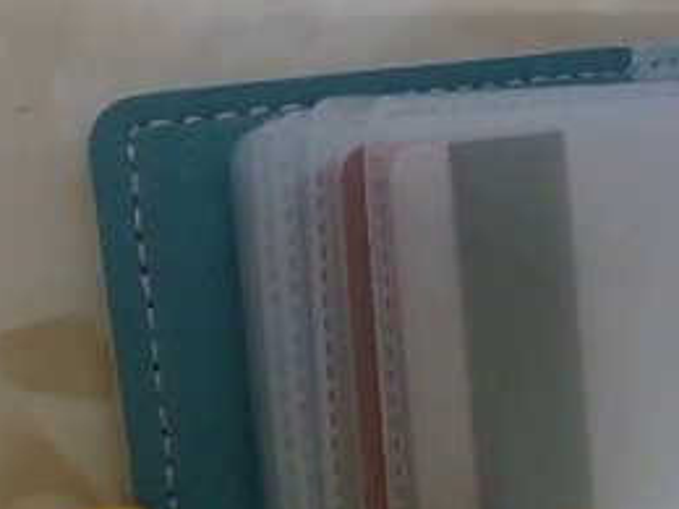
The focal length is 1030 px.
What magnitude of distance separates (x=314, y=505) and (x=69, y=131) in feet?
0.132

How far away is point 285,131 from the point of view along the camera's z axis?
91mm

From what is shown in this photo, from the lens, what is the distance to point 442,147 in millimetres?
92

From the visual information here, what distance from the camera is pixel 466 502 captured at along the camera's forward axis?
95mm

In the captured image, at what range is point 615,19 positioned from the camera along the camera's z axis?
114mm

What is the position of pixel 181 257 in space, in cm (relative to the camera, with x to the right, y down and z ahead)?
(-1.4, 0.0, 9.3)

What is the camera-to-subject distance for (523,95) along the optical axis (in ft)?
0.327

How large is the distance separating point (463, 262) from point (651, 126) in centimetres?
2.5

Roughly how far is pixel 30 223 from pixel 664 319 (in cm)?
6.2

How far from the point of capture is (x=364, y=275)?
9.1 cm

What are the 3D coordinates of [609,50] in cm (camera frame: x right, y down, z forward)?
(3.0, -2.3, 11.3)

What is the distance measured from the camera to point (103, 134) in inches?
3.62

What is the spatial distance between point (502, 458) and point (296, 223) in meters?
0.029

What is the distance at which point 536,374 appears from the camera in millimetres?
98

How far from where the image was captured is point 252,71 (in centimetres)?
9.8

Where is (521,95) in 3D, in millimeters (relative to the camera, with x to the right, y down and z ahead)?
(18, -16, 100)

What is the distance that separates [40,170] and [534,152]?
4.5 cm
